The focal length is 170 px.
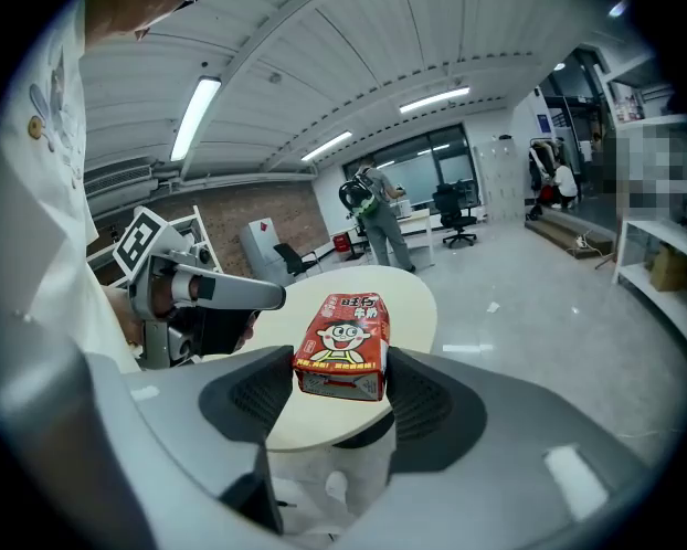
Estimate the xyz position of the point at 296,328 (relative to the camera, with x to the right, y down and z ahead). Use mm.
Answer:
(-176, 203, 605)

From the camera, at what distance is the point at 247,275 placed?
10.504ft

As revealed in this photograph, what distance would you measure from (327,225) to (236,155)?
3.556 meters

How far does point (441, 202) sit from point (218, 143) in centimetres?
397.9

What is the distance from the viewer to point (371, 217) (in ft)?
6.345

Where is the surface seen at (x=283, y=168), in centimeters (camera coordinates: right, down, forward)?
(-167.2, -294.5, 397.3)

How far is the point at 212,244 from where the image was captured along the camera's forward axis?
2.607 meters

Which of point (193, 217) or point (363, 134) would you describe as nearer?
point (193, 217)

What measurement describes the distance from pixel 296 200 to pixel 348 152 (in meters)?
2.066

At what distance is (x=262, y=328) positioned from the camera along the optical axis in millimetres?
670

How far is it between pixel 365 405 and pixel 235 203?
13.076ft

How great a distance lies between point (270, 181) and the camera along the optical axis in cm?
374.1

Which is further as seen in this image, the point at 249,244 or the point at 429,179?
the point at 429,179

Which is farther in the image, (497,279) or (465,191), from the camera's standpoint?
(465,191)

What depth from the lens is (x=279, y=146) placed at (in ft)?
9.139

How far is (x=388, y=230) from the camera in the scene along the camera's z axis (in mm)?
1978

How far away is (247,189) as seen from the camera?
323.0cm
